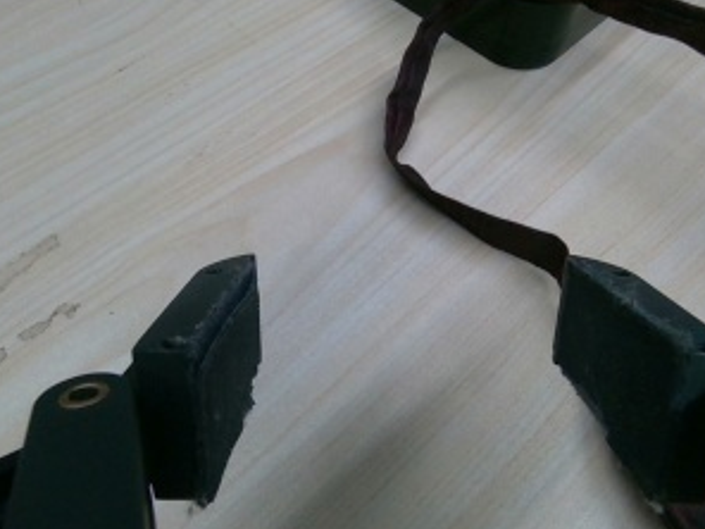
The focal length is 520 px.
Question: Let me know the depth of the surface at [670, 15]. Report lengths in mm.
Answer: I'd say 153 millimeters.

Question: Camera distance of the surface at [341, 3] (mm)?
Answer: Maybe 221 millimeters.

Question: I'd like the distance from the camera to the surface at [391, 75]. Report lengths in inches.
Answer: 7.9 inches from the camera.

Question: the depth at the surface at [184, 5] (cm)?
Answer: 22.3 centimeters, roughly.

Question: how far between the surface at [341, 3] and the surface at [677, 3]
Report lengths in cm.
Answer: I'd say 12.8 centimeters.

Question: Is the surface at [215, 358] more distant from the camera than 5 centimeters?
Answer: yes

